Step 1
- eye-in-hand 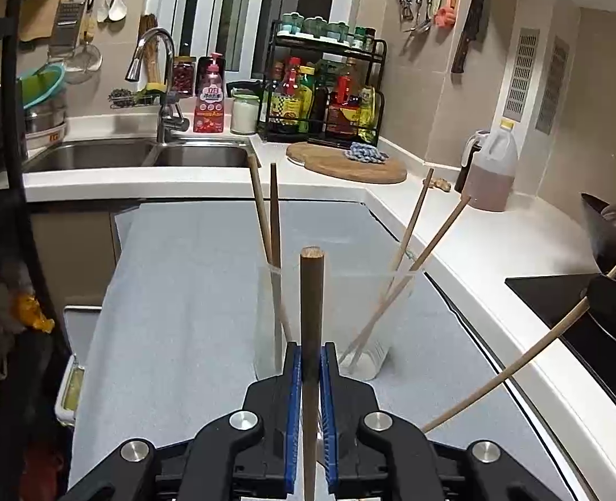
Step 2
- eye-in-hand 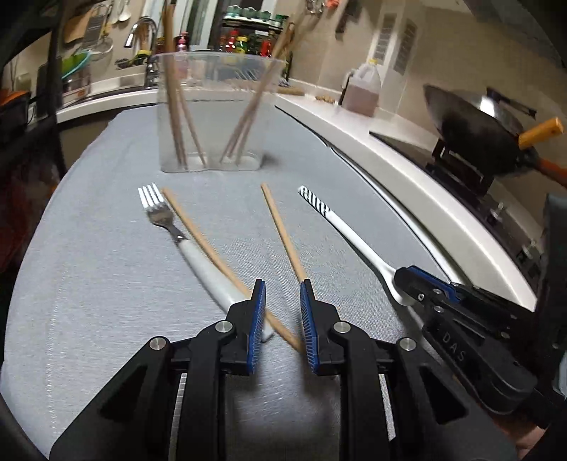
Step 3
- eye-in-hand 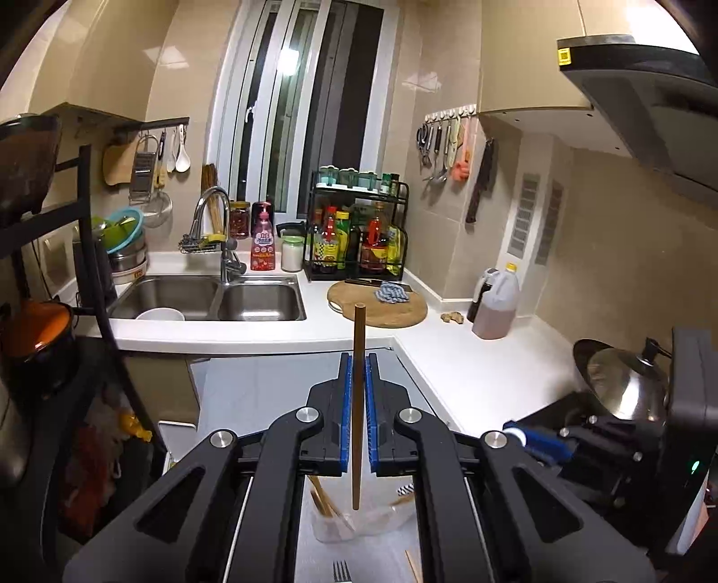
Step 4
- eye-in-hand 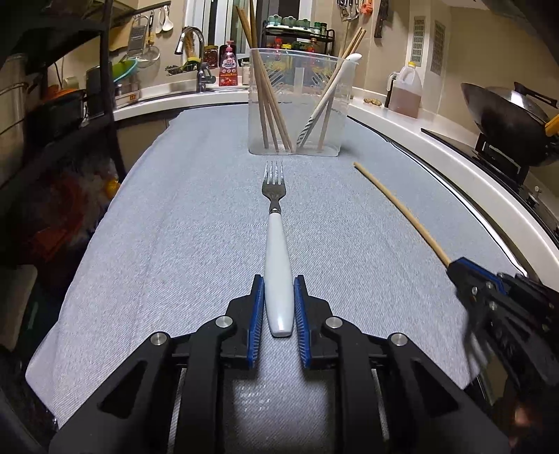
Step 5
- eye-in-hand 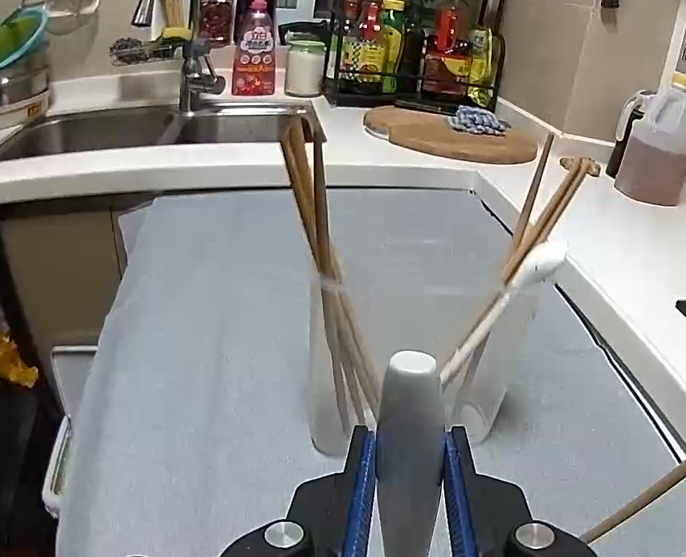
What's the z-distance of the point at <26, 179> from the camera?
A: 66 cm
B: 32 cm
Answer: A
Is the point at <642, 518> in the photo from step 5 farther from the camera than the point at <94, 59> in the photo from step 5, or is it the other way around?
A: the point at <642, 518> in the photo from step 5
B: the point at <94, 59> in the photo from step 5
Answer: B
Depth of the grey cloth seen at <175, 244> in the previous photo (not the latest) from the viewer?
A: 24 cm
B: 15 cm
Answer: B
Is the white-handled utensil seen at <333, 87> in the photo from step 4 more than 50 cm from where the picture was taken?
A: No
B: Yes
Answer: A
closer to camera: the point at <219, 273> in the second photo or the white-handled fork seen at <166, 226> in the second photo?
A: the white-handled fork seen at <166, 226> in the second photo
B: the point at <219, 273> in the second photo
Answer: B
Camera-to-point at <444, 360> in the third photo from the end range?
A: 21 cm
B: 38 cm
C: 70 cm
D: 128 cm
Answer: C
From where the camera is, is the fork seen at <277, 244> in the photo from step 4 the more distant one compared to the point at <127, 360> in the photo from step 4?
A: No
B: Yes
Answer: B
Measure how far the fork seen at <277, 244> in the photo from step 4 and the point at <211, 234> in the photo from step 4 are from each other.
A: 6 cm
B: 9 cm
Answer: A
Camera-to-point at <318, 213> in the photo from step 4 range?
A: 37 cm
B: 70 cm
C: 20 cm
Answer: C
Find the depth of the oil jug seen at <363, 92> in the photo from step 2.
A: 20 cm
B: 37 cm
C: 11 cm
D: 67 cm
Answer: D
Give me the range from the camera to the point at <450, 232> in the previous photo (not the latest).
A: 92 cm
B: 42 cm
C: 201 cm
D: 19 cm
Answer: D
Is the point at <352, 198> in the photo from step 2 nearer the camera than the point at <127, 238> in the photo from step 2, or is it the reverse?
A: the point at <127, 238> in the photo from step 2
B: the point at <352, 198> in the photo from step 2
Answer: A
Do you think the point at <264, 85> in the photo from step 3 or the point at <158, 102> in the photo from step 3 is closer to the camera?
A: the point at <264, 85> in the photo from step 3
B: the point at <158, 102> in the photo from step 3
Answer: B
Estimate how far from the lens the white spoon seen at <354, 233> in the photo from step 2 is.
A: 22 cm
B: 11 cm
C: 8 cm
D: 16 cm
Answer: A
